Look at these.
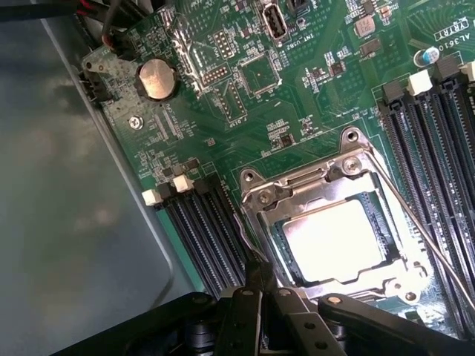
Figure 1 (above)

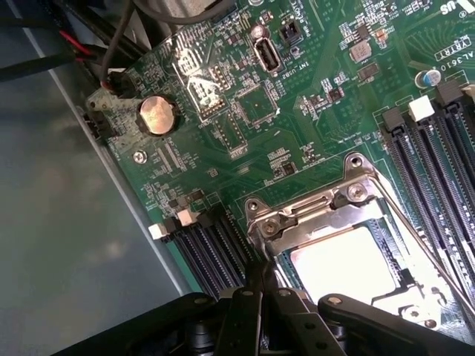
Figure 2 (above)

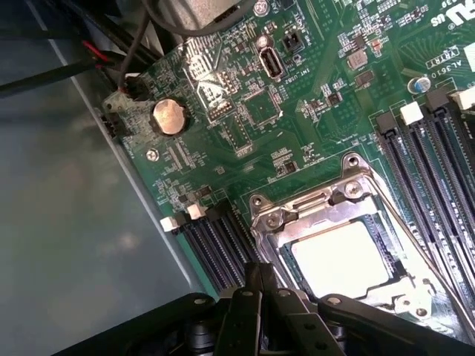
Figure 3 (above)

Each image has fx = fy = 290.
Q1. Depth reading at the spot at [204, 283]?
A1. about 19.7 cm

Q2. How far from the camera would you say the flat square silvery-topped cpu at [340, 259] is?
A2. about 15.9 cm

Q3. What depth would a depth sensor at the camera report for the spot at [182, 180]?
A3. about 18.1 cm

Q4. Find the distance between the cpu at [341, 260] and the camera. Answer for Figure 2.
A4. about 14.6 cm

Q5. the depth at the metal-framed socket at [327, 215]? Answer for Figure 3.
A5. about 15.4 cm

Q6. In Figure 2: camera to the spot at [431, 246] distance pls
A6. about 13.9 cm

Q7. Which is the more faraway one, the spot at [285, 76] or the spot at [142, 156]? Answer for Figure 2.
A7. the spot at [142, 156]

